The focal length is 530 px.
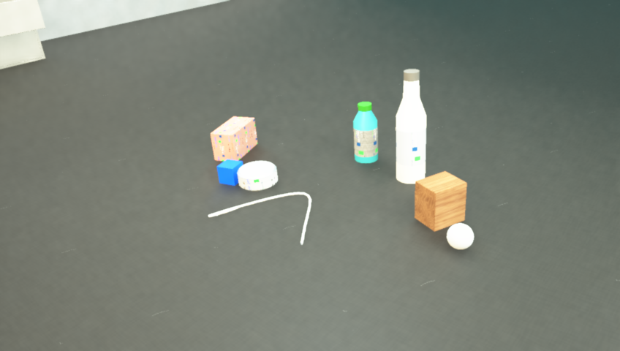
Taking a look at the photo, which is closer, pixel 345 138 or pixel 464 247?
pixel 464 247

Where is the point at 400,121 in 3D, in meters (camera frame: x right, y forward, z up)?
(0.180, 1.049, 0.109)

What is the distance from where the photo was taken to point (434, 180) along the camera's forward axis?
0.936 meters

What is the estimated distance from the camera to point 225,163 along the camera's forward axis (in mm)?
1162

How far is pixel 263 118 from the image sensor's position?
5.013 feet

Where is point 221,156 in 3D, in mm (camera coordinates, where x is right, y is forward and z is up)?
(-215, 1270, 45)

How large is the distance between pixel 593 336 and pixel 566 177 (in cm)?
46.4

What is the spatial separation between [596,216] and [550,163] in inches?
8.66

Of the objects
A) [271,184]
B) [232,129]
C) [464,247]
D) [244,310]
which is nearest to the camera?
[244,310]

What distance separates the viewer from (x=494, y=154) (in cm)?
119.2

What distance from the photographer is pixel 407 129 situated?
104.6cm

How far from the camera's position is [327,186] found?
1.116 meters

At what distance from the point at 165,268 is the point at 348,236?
12.61 inches

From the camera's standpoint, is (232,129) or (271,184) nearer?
(271,184)

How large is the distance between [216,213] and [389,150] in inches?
17.88

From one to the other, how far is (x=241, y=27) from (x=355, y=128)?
1877 millimetres

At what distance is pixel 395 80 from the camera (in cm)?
175.9

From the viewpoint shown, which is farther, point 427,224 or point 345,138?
point 345,138

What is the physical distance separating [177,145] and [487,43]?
1368 millimetres

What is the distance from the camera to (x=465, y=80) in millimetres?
1700

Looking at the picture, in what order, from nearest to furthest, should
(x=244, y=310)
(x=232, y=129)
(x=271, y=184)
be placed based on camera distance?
1. (x=244, y=310)
2. (x=271, y=184)
3. (x=232, y=129)

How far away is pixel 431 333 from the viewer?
27.92 inches

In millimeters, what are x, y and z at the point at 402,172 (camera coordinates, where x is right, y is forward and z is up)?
(193, 1095, 5)
